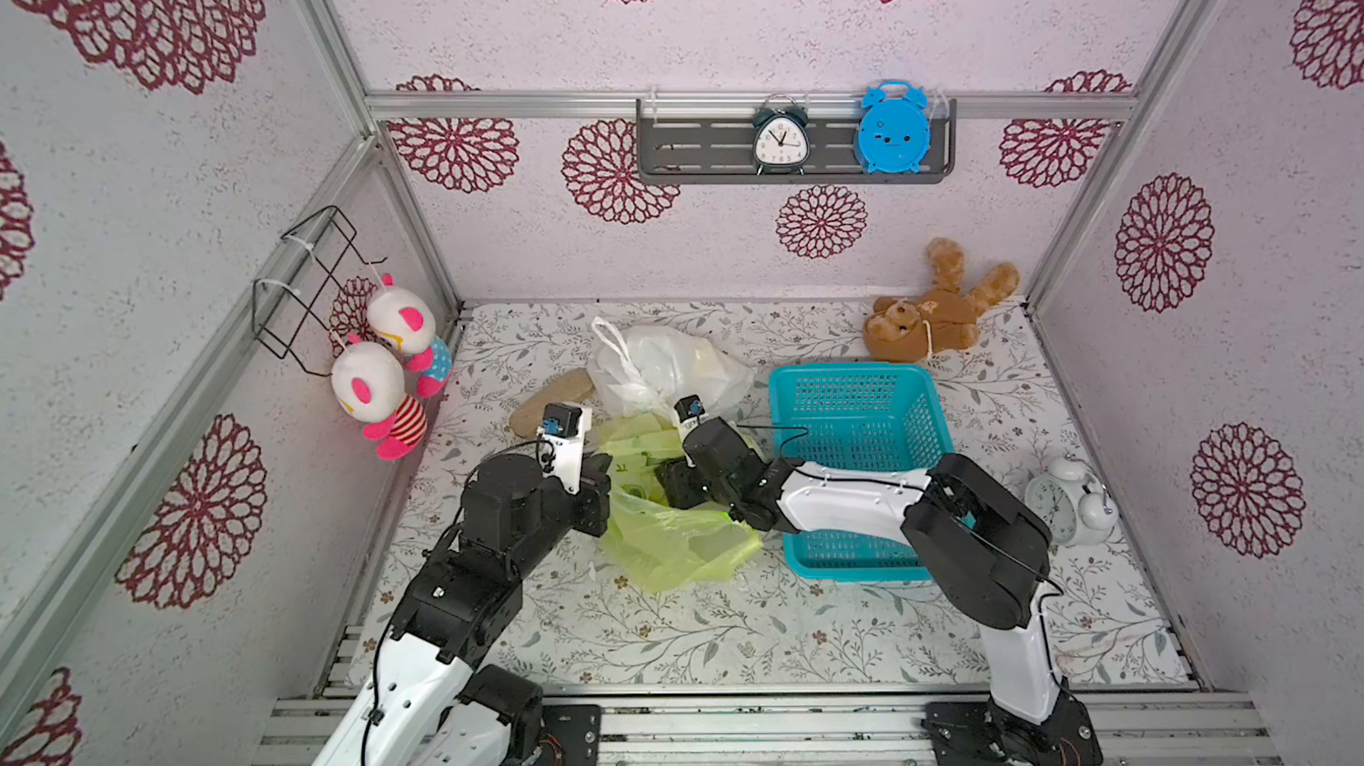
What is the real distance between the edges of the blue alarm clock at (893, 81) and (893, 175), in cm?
15.0
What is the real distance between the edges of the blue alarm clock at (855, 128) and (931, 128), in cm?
11.3
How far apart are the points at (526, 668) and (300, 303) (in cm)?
55.1
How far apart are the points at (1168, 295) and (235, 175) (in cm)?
126.9
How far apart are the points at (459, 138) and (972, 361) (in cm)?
98.1
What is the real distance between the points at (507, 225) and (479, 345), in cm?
23.4
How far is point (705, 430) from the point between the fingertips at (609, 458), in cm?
12.1
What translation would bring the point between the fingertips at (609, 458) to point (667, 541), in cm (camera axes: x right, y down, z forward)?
7.4, 9.1, -3.6
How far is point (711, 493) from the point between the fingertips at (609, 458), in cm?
14.3
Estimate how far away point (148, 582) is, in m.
0.610
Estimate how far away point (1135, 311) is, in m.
1.001
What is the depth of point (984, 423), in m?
1.057
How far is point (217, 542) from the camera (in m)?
0.696
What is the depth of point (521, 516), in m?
0.546
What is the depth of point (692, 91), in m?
0.938
